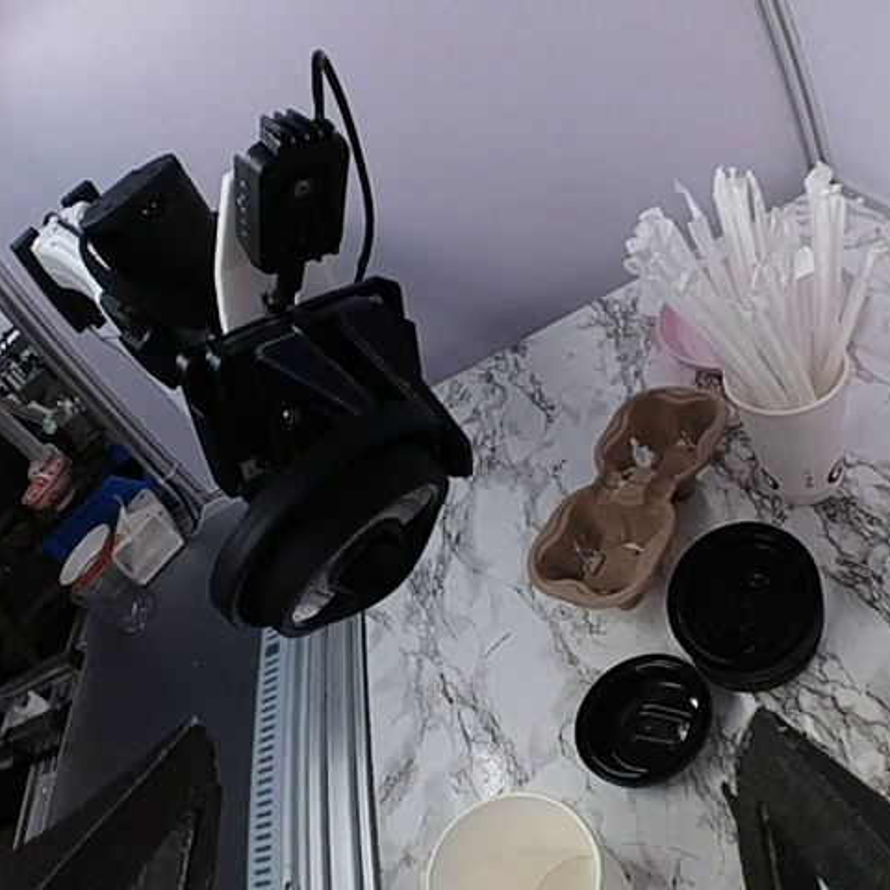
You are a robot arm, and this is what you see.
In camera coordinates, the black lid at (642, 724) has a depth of 37.1 cm.
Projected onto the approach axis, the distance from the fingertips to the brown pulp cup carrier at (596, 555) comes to 34.5 cm.
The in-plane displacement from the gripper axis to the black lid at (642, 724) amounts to 10.8 cm to the right and 23.7 cm down.
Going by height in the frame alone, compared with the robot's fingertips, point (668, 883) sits lower.
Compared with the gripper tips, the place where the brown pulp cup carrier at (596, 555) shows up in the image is higher.
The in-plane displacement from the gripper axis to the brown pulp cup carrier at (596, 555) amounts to 9.9 cm to the right and 21.1 cm down.
